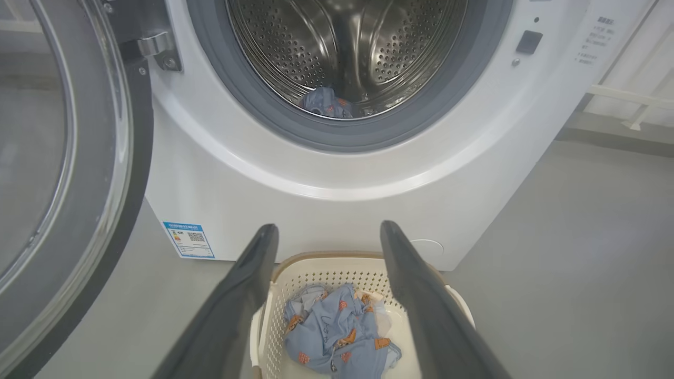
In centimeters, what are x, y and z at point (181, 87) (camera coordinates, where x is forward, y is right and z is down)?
(29.0, -17.8, -11.3)

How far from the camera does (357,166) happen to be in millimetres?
375

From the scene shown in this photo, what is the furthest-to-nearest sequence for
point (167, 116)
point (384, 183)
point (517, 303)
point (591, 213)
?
point (591, 213) → point (517, 303) → point (384, 183) → point (167, 116)

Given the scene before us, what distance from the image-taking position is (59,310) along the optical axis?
13.7 cm

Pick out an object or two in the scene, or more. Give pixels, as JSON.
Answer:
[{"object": "perforated steel drum", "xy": [326, 42]}]

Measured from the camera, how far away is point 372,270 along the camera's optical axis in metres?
0.443

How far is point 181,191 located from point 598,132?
1643 millimetres

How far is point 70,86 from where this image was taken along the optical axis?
0.157 metres

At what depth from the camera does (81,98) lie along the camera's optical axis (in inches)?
6.16

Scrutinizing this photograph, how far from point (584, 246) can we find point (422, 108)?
0.685 m

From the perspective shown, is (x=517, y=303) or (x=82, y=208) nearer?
(x=82, y=208)

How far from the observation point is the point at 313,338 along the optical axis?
0.378 m

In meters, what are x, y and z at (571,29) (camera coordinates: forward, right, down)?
(0.247, 0.239, -0.160)

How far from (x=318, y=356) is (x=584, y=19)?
50.9 cm

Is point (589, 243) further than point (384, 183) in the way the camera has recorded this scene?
Yes

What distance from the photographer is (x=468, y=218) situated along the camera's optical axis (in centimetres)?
43.0

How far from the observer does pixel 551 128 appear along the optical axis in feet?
1.040

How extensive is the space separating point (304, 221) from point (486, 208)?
0.298 meters
